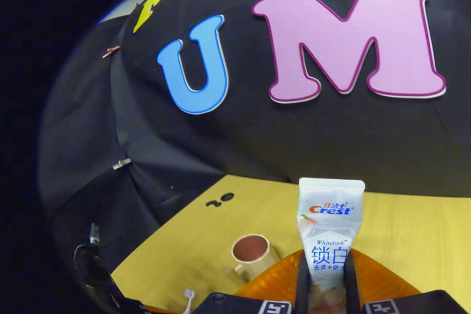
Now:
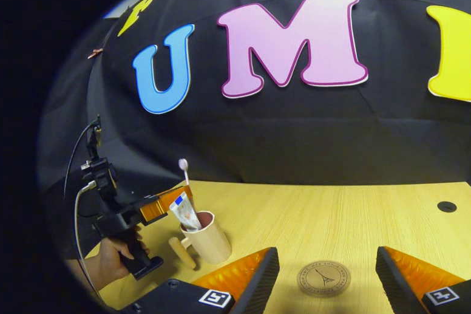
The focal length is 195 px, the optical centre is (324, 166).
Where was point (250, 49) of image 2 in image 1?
[302, 45]
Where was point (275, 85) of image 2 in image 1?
[336, 92]
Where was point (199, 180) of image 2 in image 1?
[243, 176]
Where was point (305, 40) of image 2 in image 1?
[372, 39]
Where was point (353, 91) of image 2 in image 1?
[428, 105]
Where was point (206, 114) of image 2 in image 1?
[251, 117]
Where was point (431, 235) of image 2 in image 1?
out of view
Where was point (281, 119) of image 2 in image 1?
[342, 129]
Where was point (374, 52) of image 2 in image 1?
[452, 61]
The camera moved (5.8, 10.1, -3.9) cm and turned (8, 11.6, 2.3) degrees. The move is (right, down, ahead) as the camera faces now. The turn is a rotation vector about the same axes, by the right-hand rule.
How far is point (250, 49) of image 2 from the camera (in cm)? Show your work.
Same point in image 1: (302, 45)
Lens distortion: too large to triangulate
Depth ≈ 36.7 cm
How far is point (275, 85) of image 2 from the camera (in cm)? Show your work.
Same point in image 1: (336, 92)
Lens distortion: too large to triangulate
Depth ≈ 42.4 cm
